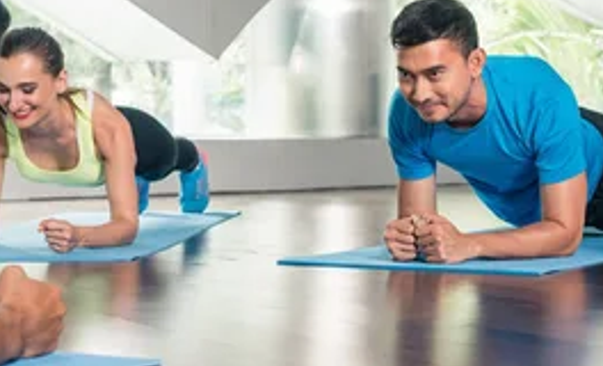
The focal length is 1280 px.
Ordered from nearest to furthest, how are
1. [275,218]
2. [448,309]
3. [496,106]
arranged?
1. [448,309]
2. [496,106]
3. [275,218]

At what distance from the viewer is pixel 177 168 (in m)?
4.90

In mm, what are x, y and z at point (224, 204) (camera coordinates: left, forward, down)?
(337, 5728, 95)

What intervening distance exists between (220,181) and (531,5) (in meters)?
3.03

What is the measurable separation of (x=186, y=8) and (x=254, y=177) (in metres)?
1.02

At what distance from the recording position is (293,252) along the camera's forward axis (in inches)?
138

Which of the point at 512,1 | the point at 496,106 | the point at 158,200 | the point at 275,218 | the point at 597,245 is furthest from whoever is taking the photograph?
the point at 512,1

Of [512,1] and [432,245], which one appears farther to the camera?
[512,1]

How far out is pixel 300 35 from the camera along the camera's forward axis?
22.3 ft

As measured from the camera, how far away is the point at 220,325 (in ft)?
7.30

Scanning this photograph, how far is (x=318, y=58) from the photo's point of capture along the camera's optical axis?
6.87m

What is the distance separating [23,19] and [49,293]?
4.98 metres

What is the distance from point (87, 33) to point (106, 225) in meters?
3.24

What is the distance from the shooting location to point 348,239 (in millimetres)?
3931

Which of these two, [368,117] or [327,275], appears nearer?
[327,275]

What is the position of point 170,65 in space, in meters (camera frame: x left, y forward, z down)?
(0.70, 6.90, -0.63)

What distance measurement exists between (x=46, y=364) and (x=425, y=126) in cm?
142

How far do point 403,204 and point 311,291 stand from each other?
60 cm

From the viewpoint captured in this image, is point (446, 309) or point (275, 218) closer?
point (446, 309)

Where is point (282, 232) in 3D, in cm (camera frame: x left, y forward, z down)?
(6, 420, 16)

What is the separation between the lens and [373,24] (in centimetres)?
703

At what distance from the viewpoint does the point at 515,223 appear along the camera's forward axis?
3459 millimetres

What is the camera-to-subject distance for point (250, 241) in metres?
3.85
